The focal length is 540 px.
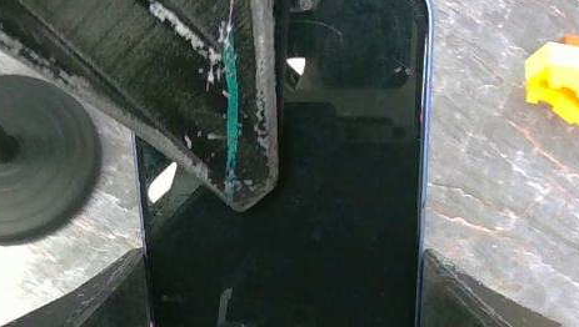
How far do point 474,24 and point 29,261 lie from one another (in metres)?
0.38

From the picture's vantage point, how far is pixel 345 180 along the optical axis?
0.13m

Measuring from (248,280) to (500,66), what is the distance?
38.0 centimetres

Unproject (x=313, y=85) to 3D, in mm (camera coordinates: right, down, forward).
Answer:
(5, -18, 124)

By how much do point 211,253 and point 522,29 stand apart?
0.42 m

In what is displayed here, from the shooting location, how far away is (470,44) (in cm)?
44.9

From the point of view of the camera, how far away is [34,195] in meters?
0.34

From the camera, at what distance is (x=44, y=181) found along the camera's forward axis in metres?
0.34

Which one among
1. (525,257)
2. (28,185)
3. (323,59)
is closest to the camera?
(323,59)

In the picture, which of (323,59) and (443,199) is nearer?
(323,59)

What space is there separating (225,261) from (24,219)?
0.25 metres

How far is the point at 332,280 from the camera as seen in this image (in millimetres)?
131

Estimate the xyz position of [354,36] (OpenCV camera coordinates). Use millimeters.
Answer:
(14, -28, 122)

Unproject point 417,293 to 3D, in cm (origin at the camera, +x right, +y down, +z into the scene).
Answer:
(3.1, 3.2, 13.1)

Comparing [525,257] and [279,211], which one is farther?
[525,257]

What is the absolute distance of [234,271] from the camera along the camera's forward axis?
13.4 centimetres

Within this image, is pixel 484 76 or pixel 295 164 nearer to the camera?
pixel 295 164

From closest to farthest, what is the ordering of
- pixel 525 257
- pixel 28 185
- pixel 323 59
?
1. pixel 323 59
2. pixel 28 185
3. pixel 525 257

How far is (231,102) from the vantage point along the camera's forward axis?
11.4cm

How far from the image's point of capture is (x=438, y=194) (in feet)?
1.32

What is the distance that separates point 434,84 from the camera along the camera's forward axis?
0.43 meters

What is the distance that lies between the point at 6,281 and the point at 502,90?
0.39 metres

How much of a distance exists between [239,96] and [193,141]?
1.4 centimetres
